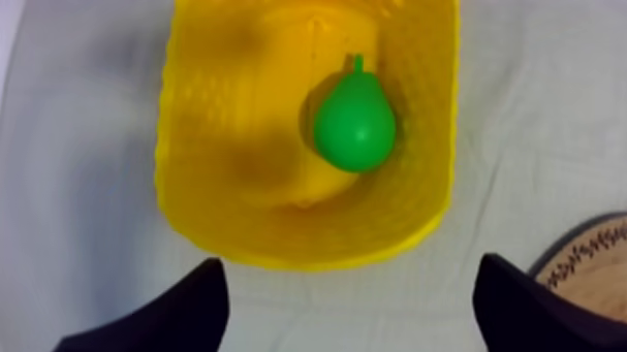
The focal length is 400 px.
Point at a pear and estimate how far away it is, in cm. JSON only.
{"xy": [353, 122], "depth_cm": 28.8}
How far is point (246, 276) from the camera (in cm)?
36.0
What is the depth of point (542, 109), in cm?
36.8
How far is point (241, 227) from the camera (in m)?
0.272
